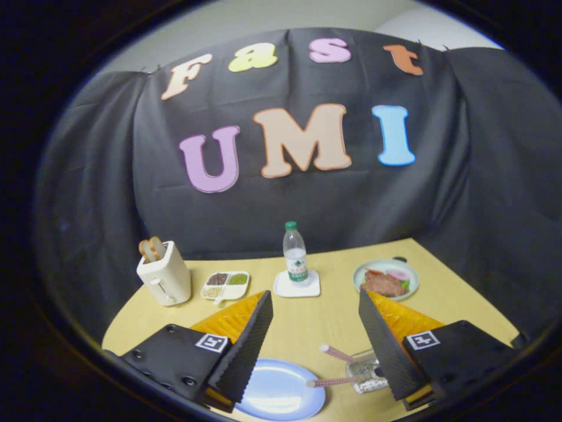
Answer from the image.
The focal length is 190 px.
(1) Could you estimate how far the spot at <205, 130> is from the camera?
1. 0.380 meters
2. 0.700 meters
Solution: 2
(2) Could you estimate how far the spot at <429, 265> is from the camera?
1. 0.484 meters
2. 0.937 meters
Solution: 1
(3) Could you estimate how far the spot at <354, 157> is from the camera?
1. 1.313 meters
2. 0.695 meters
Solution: 2
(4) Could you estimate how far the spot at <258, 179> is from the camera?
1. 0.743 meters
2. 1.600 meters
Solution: 1
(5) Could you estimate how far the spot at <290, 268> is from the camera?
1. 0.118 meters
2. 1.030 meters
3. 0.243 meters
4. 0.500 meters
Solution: 4
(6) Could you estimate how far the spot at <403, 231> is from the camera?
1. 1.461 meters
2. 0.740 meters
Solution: 2
